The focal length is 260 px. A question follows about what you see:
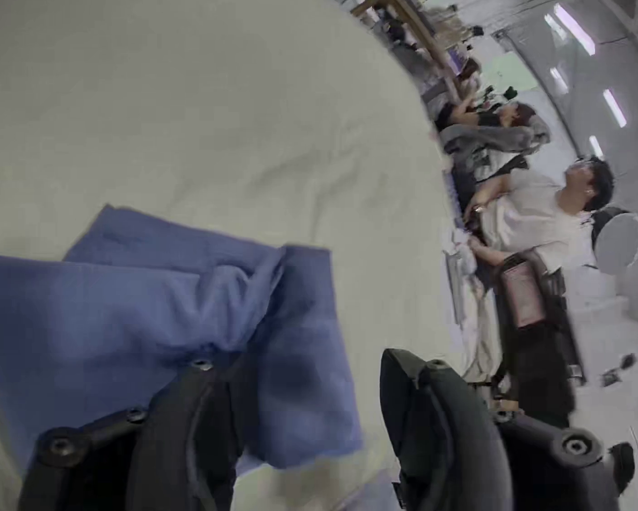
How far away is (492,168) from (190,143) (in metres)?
2.040

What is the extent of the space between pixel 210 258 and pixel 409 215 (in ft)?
1.216

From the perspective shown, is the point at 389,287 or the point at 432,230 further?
the point at 432,230

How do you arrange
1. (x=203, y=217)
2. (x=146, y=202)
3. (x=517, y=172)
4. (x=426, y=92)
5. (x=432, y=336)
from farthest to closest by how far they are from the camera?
(x=426, y=92), (x=517, y=172), (x=432, y=336), (x=203, y=217), (x=146, y=202)

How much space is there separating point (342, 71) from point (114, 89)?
41.7 cm

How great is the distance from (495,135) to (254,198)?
142.2 cm

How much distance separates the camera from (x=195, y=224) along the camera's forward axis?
0.552 ft

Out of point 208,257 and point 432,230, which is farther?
point 432,230

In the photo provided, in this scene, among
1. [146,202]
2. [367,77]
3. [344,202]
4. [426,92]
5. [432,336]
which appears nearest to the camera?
[146,202]

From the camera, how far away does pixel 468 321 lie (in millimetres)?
597

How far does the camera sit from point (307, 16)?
389 millimetres

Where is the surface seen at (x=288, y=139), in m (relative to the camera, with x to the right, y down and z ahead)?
(-0.033, -0.125, 0.258)

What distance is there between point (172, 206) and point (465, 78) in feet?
7.378

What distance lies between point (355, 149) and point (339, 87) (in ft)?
0.441

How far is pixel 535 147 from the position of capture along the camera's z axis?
0.999 m

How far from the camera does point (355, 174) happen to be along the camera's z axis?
34.0cm

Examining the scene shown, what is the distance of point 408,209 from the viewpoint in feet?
1.472

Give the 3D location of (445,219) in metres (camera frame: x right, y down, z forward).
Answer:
(0.335, -0.090, 0.626)

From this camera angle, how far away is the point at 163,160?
0.157m

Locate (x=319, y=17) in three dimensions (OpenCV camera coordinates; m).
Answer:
(0.004, -0.554, 0.433)

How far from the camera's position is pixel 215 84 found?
200mm

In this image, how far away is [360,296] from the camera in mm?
291

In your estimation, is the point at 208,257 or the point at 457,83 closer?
the point at 208,257
